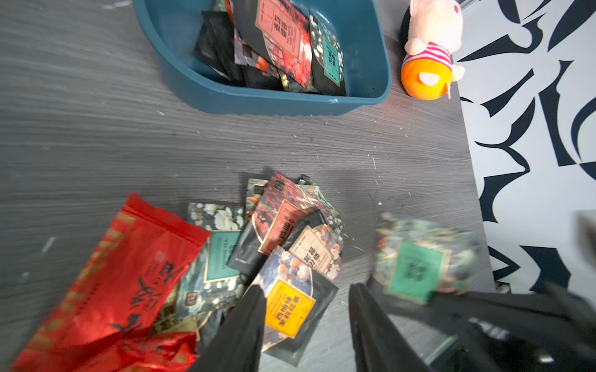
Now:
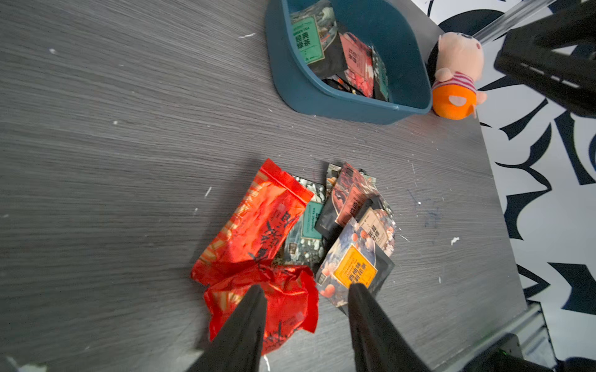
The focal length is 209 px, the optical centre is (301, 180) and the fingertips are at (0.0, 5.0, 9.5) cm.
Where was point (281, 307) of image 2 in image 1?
out of view
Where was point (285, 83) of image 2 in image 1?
[170, 78]
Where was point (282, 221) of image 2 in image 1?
[162, 275]
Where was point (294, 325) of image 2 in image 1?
out of view
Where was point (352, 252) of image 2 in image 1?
[279, 287]
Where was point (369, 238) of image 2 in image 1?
[304, 266]
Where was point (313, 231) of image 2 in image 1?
[224, 269]
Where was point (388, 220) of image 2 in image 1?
[333, 236]
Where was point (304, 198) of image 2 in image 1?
[197, 238]
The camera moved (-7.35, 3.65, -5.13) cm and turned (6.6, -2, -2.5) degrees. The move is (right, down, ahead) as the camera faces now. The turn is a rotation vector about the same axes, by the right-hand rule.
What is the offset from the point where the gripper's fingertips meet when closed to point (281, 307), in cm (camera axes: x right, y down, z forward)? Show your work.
In image 1: out of view, so can't triangulate
Estimated depth ≈ 15.7 cm
Right of the camera ≈ -1.5 cm
Down from the camera ≈ 9.0 cm
From the fingertips = (right, down, depth) - fingertips = (-1.5, 9.0, 15.7) - (0.0, 5.0, 9.5) = (-1.5, 4.0, 6.2) cm
Would closing now pinch that exact spot? no
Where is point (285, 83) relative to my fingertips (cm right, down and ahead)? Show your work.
In image 1: (170, 78)
Lens distortion: small
Corrected for the turn = (170, 78) rotated by (-6.6, 2, 2.5) degrees = (190, 103)
Shift in x = 190 - 285 = -95 px
Pixels from centre = 190 - 301 = -111 px
Depth = (focal length · move right - pixels from centre · move ahead) / shift = (209 · (-7.35) - (-111) · (-5.13)) / (-95) = (-1536.15 - 569.43) / (-95) = -2105.58 / (-95) = 22.2 cm
Right of the camera ≈ -1.8 cm
Down from the camera ≈ -9.6 cm
From the fingertips = (right, down, depth) - fingertips = (-1.8, -9.6, 22.2) - (0.0, 5.0, 9.5) = (-1.8, -14.6, 12.7) cm
Would closing now pinch that exact spot? no
